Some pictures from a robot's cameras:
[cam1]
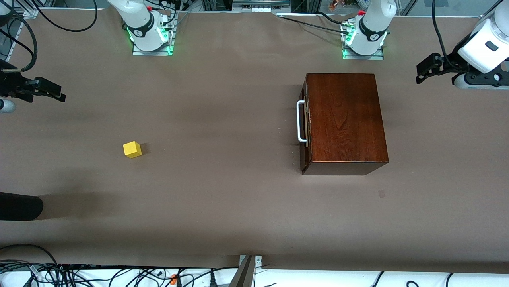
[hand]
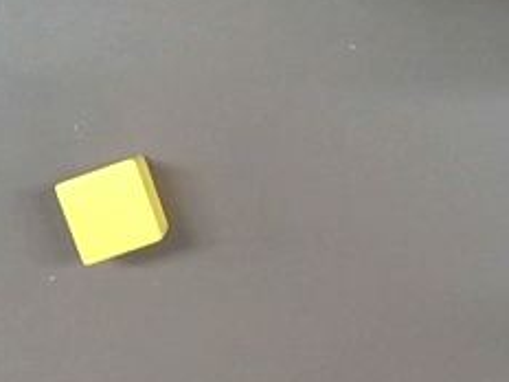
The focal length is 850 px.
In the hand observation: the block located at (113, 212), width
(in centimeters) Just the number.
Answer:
5.6
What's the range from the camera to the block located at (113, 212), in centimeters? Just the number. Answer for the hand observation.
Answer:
47.7
